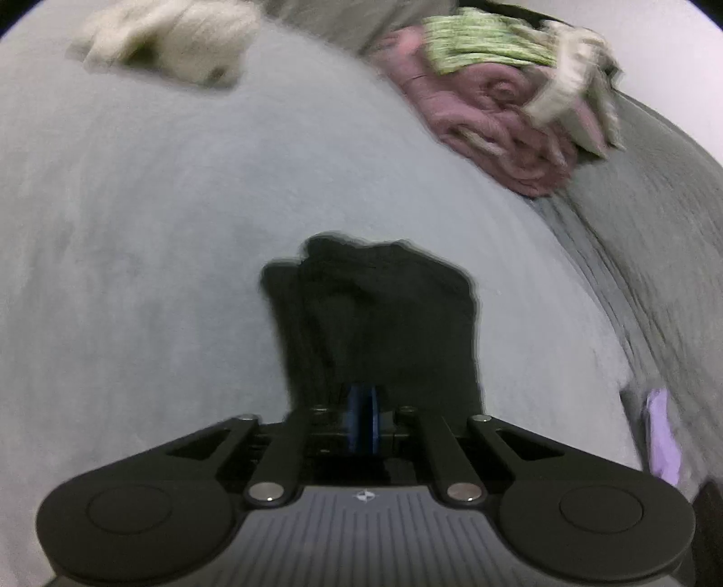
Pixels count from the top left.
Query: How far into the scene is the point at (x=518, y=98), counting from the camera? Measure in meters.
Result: Approximately 0.714 meters.
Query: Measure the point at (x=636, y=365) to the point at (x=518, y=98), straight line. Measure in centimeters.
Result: Approximately 75.7 centimeters.
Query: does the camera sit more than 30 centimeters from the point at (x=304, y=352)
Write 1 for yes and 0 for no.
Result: 0
